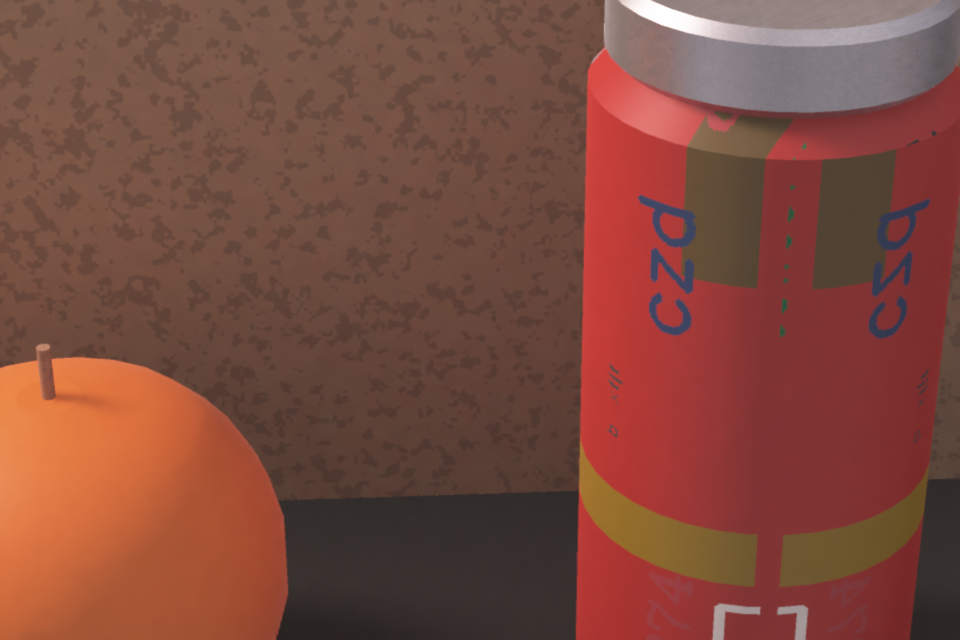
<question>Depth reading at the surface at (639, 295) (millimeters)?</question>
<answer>Approx. 369 millimetres.</answer>
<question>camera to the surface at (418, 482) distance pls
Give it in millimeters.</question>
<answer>Approx. 499 millimetres.</answer>
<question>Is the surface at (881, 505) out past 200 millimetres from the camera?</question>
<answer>Yes.</answer>
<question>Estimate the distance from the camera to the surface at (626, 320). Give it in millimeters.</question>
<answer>Approx. 374 millimetres.</answer>
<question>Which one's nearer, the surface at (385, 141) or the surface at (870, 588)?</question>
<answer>The surface at (870, 588).</answer>
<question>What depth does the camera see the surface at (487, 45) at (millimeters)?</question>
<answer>Approx. 449 millimetres.</answer>
